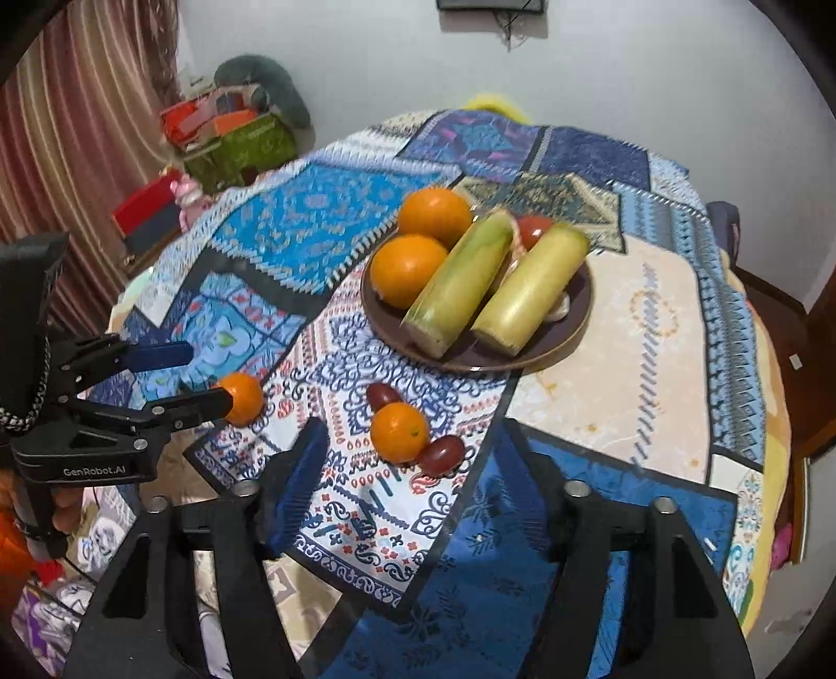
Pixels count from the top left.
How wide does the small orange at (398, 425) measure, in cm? About 3.2 cm
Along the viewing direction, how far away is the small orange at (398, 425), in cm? About 16.8 cm
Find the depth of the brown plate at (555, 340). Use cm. About 20.3 cm
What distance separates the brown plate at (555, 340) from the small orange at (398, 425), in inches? About 4.7 in
